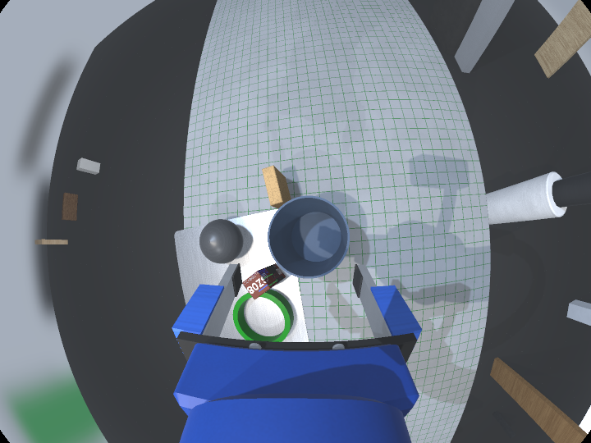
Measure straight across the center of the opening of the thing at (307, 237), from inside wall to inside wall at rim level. 9 cm
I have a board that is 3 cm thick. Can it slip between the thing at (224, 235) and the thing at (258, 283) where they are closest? yes
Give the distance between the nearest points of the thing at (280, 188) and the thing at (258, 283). 8 cm
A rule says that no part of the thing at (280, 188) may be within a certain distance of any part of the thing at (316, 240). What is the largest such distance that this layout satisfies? 1 cm
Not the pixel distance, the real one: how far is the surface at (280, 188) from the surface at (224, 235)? 10 cm
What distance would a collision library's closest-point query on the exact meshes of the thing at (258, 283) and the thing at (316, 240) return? 3 cm
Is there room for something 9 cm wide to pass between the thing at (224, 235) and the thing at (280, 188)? no
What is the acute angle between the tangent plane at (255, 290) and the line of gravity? 90 degrees
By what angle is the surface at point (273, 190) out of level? 0 degrees
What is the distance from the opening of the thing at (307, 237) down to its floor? 9 cm
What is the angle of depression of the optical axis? 78 degrees
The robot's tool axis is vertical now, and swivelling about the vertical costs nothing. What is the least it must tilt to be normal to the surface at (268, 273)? 90 degrees
